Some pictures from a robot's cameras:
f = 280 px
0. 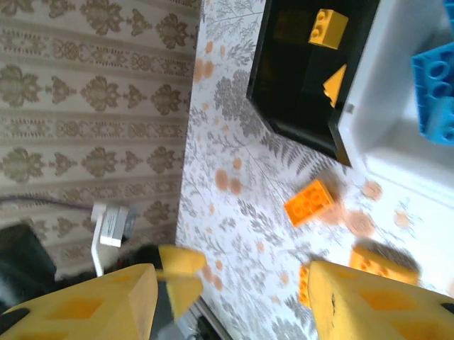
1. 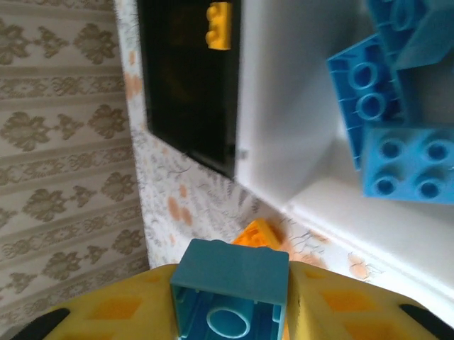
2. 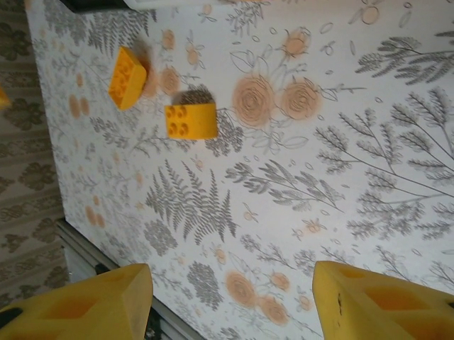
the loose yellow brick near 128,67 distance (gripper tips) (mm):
268
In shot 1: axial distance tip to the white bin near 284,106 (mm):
71
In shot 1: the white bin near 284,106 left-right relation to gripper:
right
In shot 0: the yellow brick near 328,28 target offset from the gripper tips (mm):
right by 100, up by 84 and forward by 237
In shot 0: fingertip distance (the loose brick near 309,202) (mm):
242
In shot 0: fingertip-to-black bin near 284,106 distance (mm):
272
